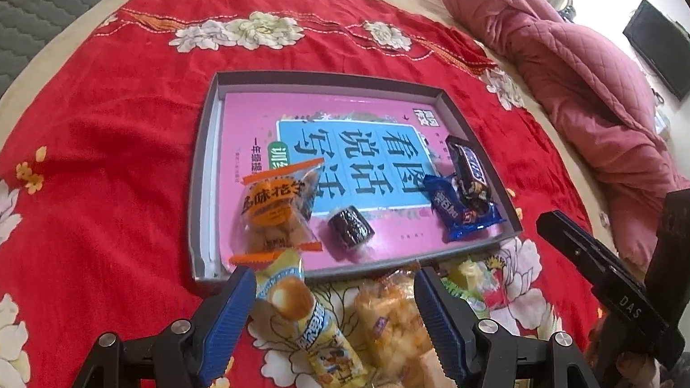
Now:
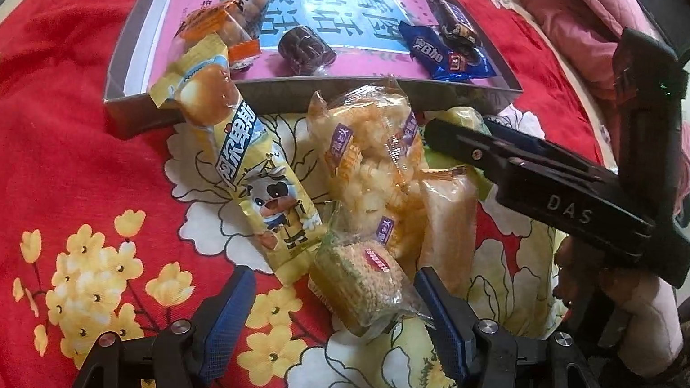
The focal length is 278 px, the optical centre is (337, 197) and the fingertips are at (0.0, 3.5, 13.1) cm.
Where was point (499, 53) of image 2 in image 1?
[507, 191]
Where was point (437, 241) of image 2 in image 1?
out of view
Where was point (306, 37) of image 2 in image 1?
[353, 223]
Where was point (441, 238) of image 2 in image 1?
out of view
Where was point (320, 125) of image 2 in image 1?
[365, 309]
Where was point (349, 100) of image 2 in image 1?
[385, 287]
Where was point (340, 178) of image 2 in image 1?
[378, 346]
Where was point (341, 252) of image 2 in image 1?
out of view
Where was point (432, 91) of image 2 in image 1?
[446, 256]
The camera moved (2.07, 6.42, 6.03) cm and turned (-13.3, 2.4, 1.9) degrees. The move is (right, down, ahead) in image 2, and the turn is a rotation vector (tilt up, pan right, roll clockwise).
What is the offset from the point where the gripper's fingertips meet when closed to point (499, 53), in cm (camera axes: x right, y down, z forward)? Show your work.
Match in image 1: (507, 191)
Lens distortion: too large to triangulate
Depth by eye: about 20.4 cm
Right of the camera: about 15.4 cm
Down from the camera: about -13.7 cm
From the fingertips = (right, down, depth) - fingertips = (15.4, -13.7, 20.4) - (0.0, 3.5, 13.1) = (15.4, -17.2, 7.3) cm
Between the fingers? no
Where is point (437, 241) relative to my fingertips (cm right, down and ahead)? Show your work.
Match in image 1: out of view, so can't triangulate
Depth by eye: about 12.2 cm
Right of the camera: about 4.6 cm
Down from the camera: about 2.0 cm
From the fingertips = (right, down, depth) - fingertips = (4.6, 2.0, 12.2) - (0.0, 3.5, 13.1) = (4.6, -1.5, -0.9) cm
Between the fingers? maybe
